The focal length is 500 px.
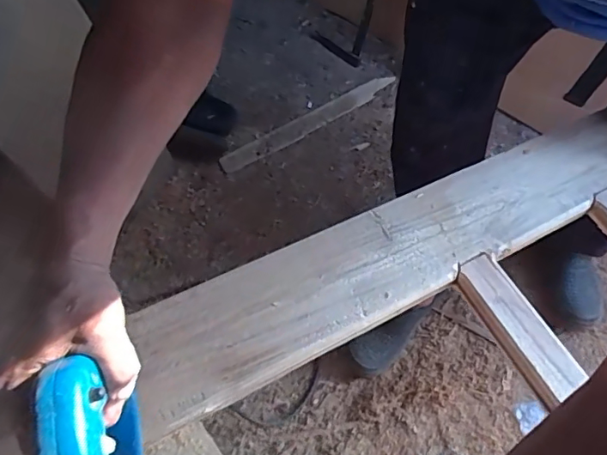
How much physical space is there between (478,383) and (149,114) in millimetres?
826

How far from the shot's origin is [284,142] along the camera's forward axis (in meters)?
1.26

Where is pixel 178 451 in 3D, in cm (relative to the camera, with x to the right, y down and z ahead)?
(-10.5, 19.1, 45.9)

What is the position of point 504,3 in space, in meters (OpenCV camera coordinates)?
(0.211, -0.236, 0.497)

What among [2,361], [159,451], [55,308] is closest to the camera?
[55,308]

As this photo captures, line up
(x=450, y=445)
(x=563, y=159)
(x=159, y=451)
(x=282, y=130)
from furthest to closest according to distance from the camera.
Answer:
(x=282, y=130)
(x=450, y=445)
(x=563, y=159)
(x=159, y=451)

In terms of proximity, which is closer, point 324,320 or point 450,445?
point 324,320

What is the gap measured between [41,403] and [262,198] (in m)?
0.90

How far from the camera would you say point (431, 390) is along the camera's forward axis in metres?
0.95

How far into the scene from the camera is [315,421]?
95.3 cm

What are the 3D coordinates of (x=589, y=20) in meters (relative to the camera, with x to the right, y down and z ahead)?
(0.295, -0.214, 0.481)

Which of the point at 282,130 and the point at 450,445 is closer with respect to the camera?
the point at 450,445

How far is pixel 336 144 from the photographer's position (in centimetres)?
125.2

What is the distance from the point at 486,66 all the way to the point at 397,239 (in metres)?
0.23

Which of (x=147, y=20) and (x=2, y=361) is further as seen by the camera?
(x=2, y=361)

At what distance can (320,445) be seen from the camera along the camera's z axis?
927 mm

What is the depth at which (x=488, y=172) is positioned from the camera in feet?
1.93

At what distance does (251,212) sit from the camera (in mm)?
1175

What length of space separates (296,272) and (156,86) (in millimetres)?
227

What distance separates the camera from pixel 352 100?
1.32 m

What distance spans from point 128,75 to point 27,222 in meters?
0.82

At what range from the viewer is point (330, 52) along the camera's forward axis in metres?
1.42

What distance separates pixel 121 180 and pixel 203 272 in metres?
0.75
